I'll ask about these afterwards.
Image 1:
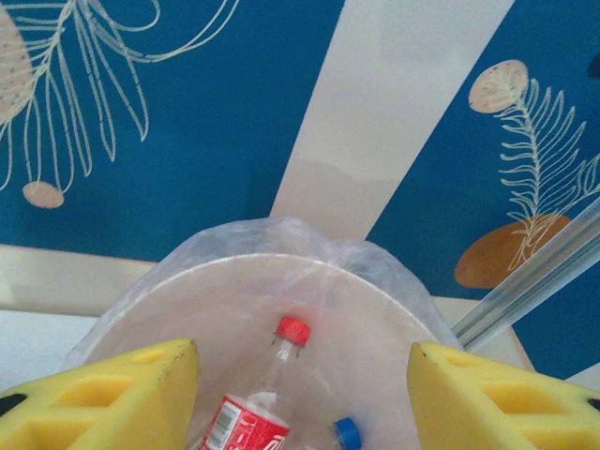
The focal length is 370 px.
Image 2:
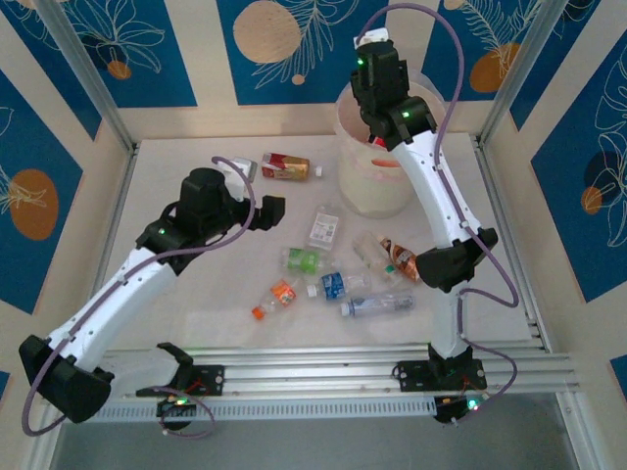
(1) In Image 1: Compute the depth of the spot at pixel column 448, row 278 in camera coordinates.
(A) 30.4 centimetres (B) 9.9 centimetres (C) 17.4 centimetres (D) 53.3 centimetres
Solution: D
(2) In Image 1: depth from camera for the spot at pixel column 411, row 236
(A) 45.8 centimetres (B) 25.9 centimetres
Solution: A
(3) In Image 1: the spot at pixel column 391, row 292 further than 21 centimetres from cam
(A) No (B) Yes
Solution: B
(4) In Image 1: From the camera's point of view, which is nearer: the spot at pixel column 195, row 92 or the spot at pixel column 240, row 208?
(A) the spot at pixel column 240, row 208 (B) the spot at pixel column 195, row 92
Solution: B
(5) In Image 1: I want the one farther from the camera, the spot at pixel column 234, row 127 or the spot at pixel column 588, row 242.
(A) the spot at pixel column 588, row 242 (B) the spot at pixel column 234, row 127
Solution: A
